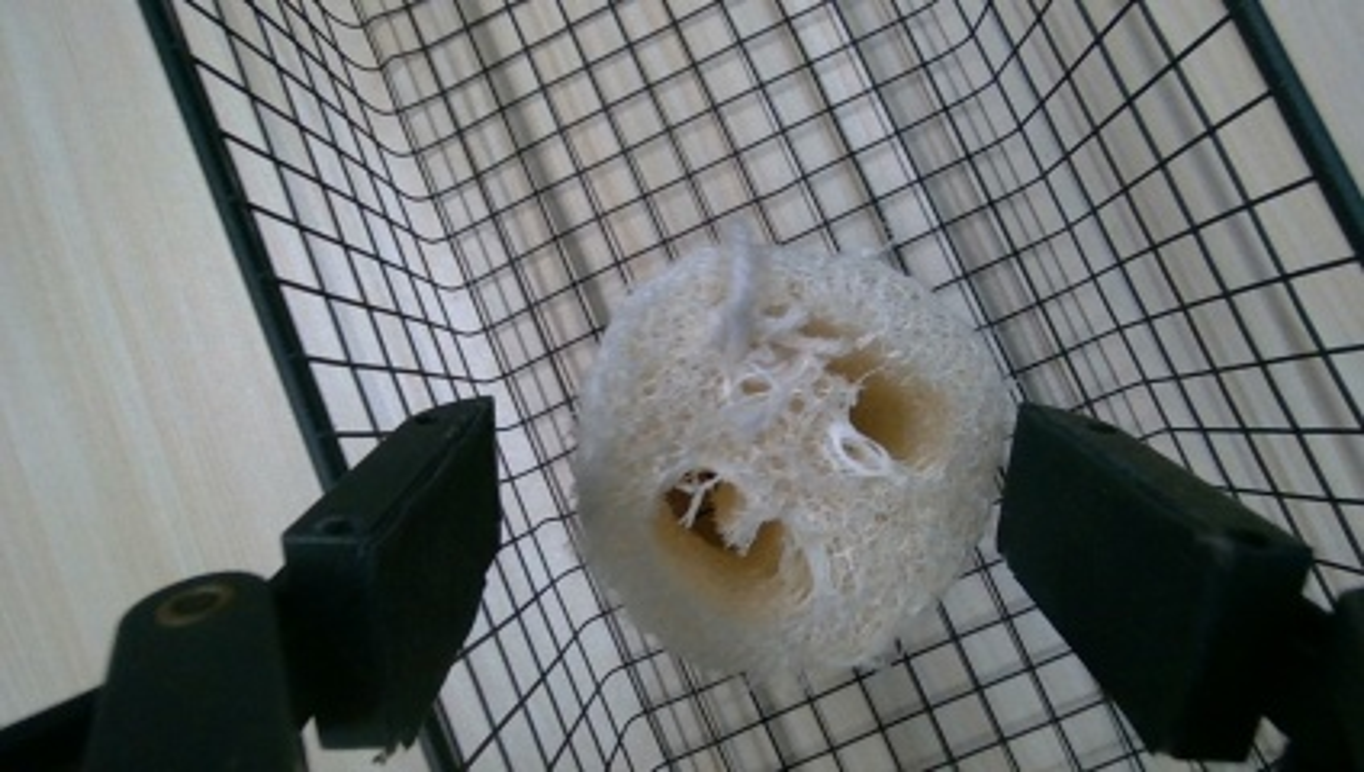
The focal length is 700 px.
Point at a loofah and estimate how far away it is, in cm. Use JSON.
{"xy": [792, 410], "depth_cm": 9.3}
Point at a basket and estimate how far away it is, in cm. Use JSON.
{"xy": [474, 156], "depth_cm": 18.6}
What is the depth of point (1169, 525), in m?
0.066
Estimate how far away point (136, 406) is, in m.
0.194
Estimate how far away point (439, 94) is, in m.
0.188
